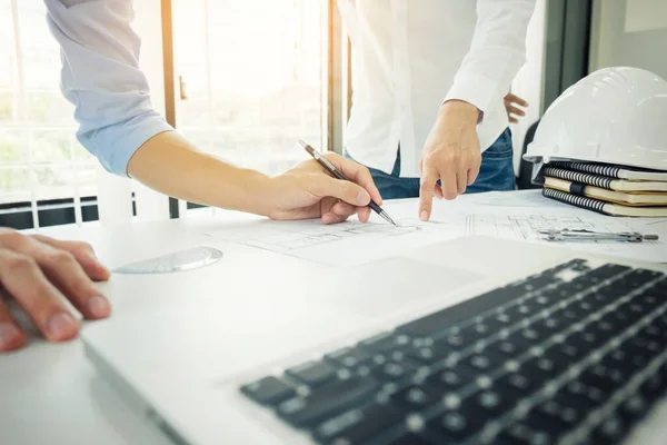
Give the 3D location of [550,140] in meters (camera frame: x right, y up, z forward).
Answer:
(0.43, 0.16, 0.97)

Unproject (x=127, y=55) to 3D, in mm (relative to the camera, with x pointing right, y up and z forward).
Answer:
(-326, 264, 781)

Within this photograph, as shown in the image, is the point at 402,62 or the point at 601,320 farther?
the point at 402,62

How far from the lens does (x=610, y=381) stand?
8.6 inches

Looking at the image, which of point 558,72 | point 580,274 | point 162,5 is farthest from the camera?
point 558,72

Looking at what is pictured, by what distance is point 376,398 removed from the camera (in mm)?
204

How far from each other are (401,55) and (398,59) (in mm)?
12

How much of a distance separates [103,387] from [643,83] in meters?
0.99

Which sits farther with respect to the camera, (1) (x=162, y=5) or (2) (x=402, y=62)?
(1) (x=162, y=5)

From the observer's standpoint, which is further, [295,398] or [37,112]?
[37,112]

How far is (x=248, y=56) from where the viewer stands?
209 cm

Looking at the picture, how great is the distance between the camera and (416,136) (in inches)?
47.3

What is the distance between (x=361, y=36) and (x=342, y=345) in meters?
1.10

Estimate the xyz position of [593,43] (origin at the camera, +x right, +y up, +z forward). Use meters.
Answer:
(1.09, 0.75, 2.07)

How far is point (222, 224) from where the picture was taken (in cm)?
75

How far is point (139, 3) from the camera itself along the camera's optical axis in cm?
162

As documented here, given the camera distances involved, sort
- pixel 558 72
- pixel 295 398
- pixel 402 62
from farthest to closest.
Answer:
pixel 558 72, pixel 402 62, pixel 295 398

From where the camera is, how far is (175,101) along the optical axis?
173 centimetres

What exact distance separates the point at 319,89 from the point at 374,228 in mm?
1681

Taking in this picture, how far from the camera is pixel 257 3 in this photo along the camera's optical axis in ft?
6.84

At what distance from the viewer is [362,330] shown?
0.29 meters

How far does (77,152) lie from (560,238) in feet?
6.00

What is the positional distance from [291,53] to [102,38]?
61.7 inches
